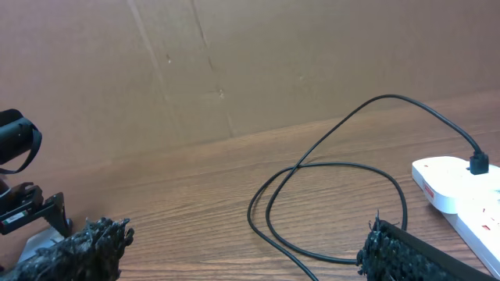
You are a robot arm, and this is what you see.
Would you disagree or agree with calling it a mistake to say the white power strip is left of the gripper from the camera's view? Agree
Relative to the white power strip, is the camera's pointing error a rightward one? No
